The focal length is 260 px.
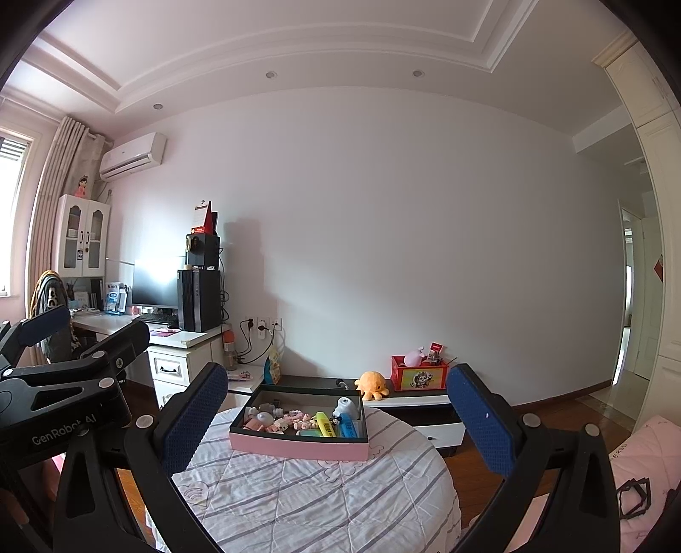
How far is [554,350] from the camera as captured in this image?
1598mm

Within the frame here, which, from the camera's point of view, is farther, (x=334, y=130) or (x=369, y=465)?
(x=334, y=130)

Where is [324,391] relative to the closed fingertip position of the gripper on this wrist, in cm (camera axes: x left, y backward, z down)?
(3.1, -54.6, 23.4)

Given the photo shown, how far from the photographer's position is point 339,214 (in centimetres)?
165.5

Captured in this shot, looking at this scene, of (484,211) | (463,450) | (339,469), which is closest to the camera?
(339,469)

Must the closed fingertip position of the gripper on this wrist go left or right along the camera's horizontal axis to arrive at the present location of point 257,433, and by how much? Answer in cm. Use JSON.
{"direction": "left", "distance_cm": 15.4}

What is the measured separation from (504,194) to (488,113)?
76.9 centimetres

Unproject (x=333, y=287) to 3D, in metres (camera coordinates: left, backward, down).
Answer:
(0.012, -1.666, -0.023)

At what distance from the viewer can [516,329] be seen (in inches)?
63.62

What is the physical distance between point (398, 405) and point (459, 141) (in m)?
1.88

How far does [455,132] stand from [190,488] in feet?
7.66

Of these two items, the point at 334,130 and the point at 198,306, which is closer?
the point at 198,306

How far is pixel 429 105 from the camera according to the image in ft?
5.21

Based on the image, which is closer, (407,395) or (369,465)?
(369,465)

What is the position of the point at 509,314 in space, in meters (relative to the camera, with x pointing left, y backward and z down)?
(-1.275, -1.617, 0.166)

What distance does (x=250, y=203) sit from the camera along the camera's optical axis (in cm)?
167.8

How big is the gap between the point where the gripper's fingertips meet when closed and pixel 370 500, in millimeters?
365

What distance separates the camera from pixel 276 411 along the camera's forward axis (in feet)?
1.88

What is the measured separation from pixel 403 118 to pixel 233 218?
145.0cm

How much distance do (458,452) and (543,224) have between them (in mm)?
1828

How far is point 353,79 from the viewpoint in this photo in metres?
1.51

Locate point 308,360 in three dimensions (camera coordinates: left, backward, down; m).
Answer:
(0.174, -1.684, 0.454)

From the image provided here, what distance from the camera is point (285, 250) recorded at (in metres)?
1.67

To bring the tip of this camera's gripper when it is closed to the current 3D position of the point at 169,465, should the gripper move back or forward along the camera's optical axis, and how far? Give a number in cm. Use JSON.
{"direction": "back", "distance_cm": 7.6}

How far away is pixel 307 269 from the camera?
1.67m

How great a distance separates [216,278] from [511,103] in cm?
269.8

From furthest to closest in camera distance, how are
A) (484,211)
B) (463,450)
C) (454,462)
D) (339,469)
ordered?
(484,211) → (463,450) → (454,462) → (339,469)
